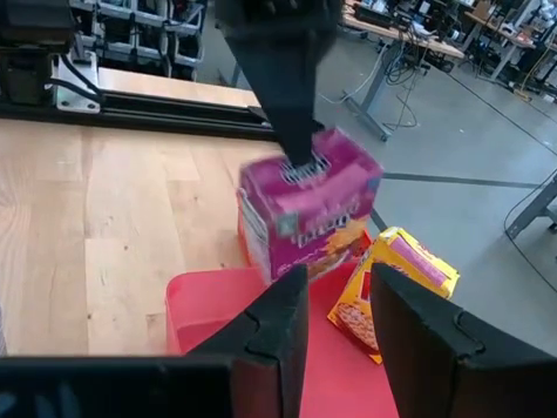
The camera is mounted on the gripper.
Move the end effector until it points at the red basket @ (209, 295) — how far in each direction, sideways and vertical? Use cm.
9.2 centimeters left, 13.2 centimeters down

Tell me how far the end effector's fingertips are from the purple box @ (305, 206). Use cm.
9.4 centimeters

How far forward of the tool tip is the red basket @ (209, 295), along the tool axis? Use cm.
19.6 centimeters

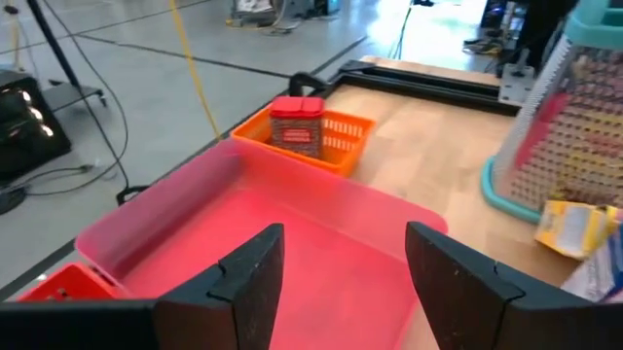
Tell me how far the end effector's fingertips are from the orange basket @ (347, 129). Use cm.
32.5 centimeters

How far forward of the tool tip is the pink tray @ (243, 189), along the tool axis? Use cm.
26.2 centimeters

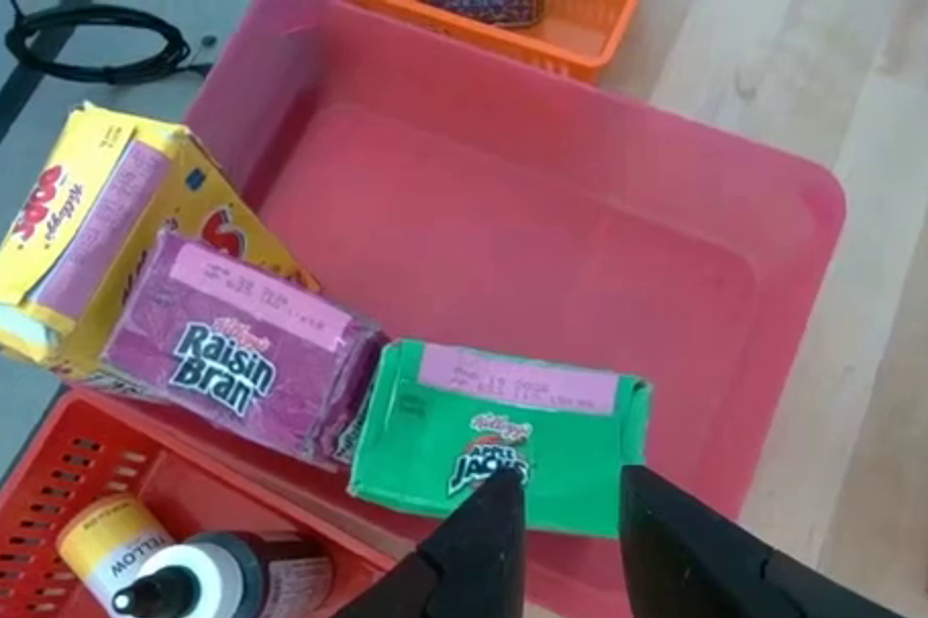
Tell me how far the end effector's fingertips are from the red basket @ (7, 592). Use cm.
25.8 centimeters

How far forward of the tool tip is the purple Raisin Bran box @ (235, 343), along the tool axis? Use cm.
7.4 centimeters

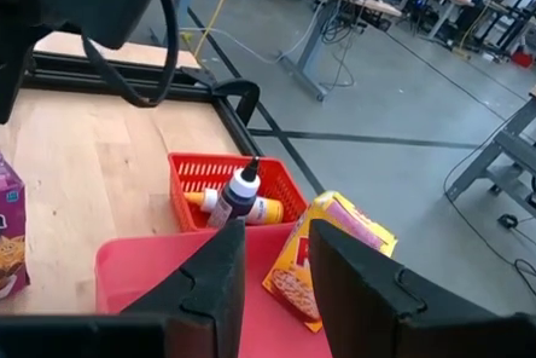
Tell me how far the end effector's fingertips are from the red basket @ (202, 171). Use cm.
35.3 centimeters

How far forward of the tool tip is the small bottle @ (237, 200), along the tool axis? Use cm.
25.0 centimeters

